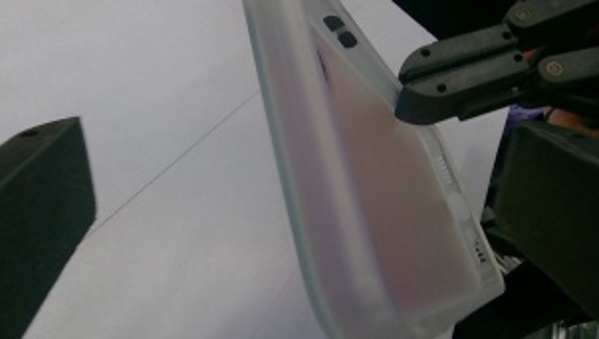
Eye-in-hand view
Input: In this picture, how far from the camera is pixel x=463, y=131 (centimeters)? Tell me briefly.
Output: The distance from the camera to pixel x=463, y=131 is 42.6 cm.
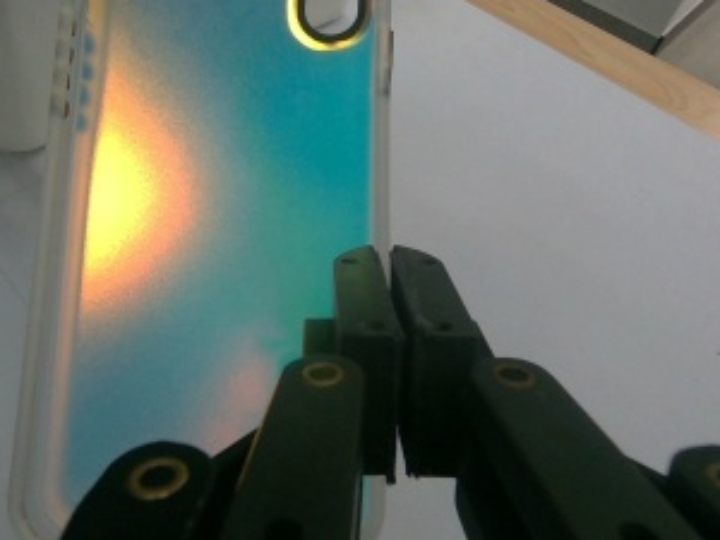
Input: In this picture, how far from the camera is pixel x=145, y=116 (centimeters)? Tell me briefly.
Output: The distance from the camera to pixel x=145, y=116 is 11.0 cm.
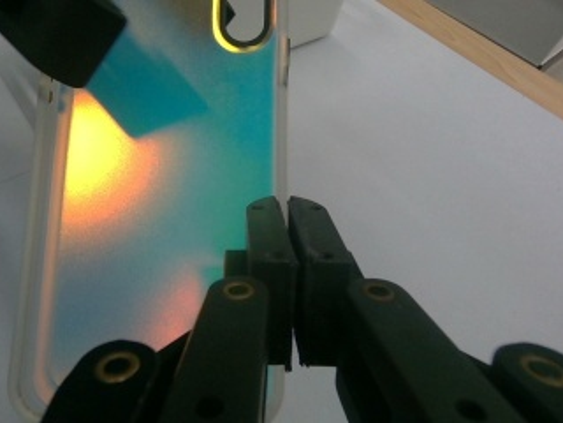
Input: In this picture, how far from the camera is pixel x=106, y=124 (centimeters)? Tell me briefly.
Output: The distance from the camera to pixel x=106, y=124 is 11.2 cm.
